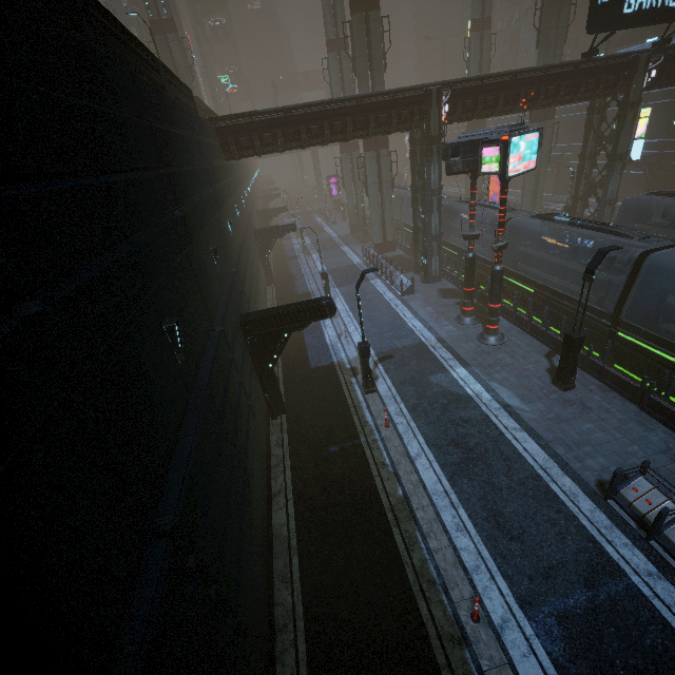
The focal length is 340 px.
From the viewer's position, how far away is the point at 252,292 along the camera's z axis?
18.5 meters

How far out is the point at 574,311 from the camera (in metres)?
16.2

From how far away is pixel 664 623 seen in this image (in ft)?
23.9

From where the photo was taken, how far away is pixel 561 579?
823cm

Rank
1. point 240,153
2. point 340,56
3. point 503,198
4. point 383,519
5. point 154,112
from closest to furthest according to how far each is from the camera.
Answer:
point 154,112 < point 383,519 < point 503,198 < point 240,153 < point 340,56

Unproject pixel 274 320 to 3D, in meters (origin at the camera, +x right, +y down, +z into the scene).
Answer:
(-2.35, -0.65, 12.66)

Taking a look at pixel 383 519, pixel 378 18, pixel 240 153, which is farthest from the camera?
pixel 378 18

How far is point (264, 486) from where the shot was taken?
11383mm

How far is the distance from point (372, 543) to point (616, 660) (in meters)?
5.48

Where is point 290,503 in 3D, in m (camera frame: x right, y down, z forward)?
(-1.55, 5.48, 11.12)

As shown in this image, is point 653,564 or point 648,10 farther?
point 648,10

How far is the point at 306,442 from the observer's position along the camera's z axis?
13.4m

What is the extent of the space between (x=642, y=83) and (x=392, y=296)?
2064 cm

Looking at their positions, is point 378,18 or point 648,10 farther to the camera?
point 378,18

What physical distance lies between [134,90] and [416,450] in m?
12.6

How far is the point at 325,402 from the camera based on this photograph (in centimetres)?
1530

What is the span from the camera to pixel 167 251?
6.54 metres

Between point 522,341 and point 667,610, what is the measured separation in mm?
11501

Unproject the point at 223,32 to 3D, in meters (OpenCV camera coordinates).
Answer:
(-25.41, -67.80, 74.94)

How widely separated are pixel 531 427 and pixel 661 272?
315 inches

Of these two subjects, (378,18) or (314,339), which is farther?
(378,18)

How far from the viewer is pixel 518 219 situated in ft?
65.2

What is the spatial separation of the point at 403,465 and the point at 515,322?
1132 cm
